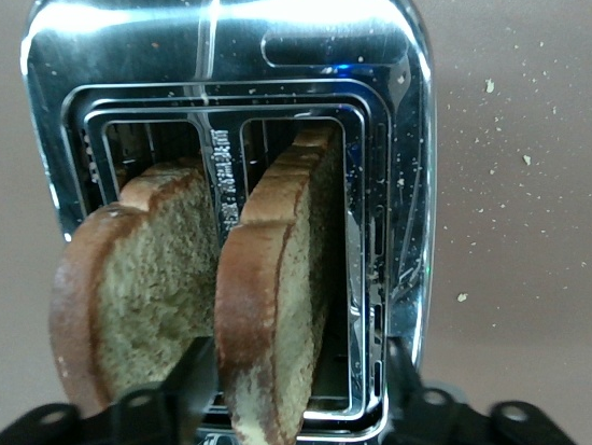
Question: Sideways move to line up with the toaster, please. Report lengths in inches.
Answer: 1.7 in left, more or less.

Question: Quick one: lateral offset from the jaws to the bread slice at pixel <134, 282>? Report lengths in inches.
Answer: I'd say 2.3 in left.

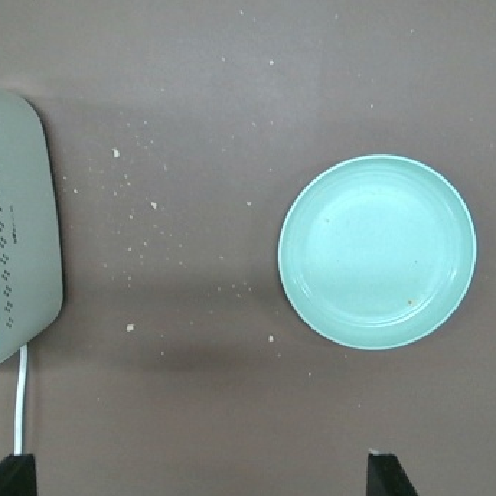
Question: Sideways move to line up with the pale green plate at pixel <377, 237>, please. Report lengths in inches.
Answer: 5.9 in right, more or less.

